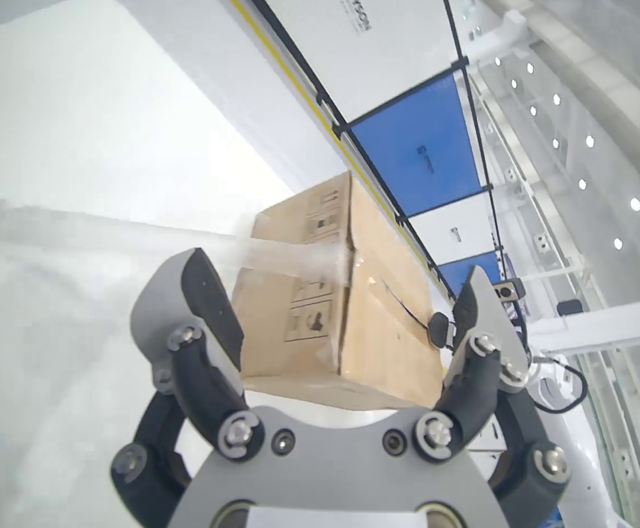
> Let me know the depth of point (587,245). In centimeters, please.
482.7
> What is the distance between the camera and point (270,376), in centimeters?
24.6
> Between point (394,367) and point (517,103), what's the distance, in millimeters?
7669
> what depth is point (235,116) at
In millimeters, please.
1355
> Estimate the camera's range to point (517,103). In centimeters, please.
537.6
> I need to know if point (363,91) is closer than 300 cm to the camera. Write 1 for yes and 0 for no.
1
